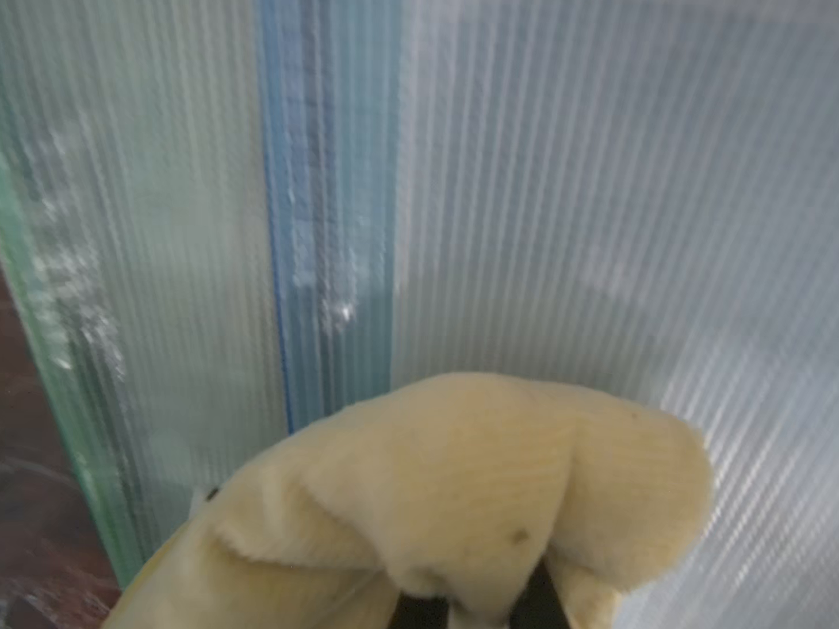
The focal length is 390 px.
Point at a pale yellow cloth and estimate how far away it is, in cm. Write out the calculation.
Position in the image: (305, 532)
Edges: (195, 515), (706, 515)
Span in the image = 706 - 195 = 511 px
Actual span ~ 11.0 cm
Depth = focal length * actual span / span in the image = 390 * 11.0 / 511 = 8.4 cm
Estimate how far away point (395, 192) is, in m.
0.09
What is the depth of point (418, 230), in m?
0.10
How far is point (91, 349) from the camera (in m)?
0.13
